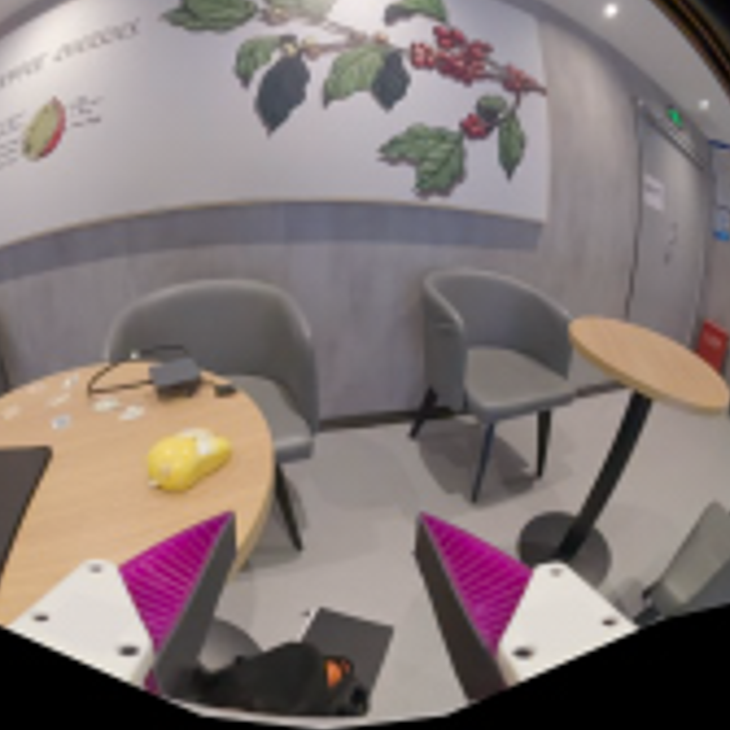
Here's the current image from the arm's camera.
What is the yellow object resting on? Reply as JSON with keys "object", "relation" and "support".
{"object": "yellow object", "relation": "on", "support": "round wooden table"}

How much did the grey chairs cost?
The photo can't show what the chairs cost, so I can't tell.

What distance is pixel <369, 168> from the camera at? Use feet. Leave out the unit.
4.3

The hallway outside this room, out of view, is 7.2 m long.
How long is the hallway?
7.2 m

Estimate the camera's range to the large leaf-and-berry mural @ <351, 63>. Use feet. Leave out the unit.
3.6

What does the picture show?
A gripper with two magenta-lined fingers is in a room with grey chairs, round wooden tables and a botanical picture on the wall.

